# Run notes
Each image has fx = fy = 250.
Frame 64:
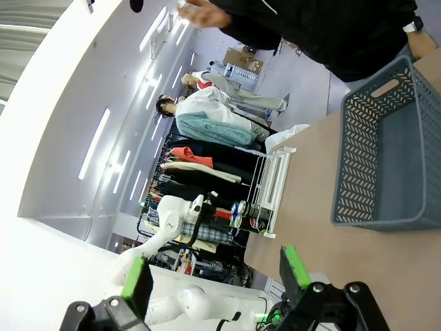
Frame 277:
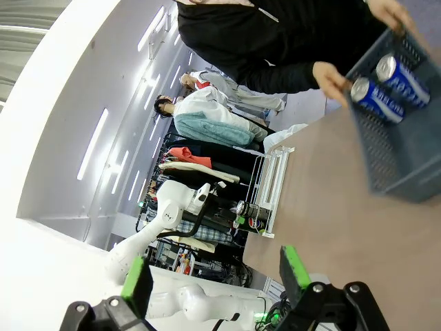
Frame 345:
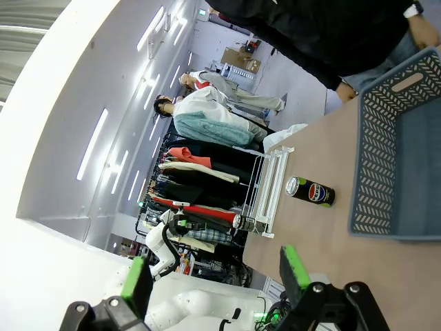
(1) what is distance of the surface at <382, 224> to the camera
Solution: 15.8 inches.
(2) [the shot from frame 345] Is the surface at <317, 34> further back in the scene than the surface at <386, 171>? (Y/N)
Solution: Y.
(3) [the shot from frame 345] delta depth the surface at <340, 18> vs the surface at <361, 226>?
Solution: 4.8 inches.
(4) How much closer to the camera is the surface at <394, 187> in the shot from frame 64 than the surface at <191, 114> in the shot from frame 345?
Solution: 56.0 inches.
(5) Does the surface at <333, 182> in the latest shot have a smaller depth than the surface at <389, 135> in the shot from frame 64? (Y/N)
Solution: N.
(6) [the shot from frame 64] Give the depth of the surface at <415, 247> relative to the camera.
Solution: 12.7 inches.
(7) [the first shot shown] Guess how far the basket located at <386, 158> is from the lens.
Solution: 18.0 inches.
